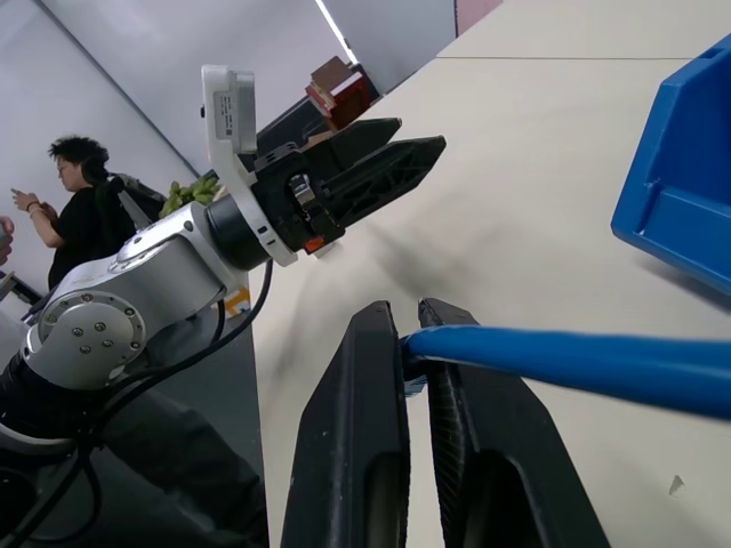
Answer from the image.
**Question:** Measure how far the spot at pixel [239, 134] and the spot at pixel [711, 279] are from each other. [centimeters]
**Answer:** 21.1

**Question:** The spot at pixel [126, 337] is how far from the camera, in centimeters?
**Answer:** 24.7

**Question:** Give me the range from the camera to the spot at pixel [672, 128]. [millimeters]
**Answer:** 165

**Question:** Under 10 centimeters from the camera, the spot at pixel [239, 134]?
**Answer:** no

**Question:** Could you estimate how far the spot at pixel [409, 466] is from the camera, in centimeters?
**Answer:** 6.0

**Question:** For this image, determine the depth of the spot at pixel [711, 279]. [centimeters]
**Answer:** 15.6

